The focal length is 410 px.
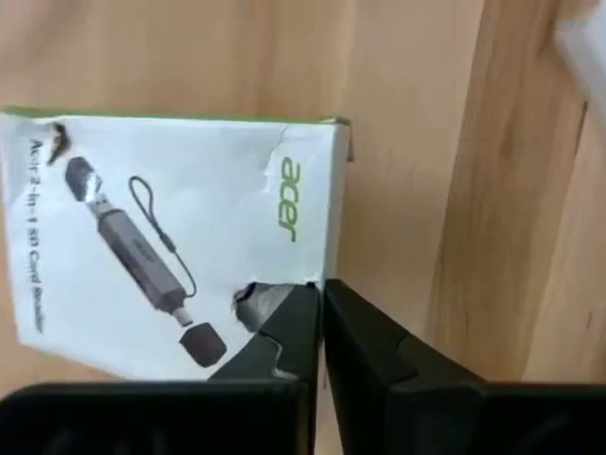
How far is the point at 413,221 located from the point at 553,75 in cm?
7.2

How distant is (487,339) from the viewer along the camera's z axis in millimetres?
166

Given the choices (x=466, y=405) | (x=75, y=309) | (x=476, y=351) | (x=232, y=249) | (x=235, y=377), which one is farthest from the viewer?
(x=476, y=351)

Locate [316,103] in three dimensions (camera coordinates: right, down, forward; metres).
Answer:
(0.005, -0.046, 0.151)

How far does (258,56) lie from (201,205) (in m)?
0.065

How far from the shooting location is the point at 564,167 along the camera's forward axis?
0.507ft

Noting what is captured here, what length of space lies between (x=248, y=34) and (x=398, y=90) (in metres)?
0.058

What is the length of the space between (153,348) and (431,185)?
11.4 centimetres

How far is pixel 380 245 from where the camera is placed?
0.523ft

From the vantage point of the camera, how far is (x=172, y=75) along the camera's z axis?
0.149 m

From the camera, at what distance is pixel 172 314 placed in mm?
127

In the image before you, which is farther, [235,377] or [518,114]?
[518,114]

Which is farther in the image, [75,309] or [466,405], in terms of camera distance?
[75,309]

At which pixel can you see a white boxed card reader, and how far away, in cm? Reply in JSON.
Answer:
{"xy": [168, 240], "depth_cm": 12.3}

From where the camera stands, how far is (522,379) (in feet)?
0.557

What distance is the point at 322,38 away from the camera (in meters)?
0.147

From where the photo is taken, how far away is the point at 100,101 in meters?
0.150

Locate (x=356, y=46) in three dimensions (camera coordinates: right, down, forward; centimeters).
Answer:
(1.9, -6.5, 14.7)
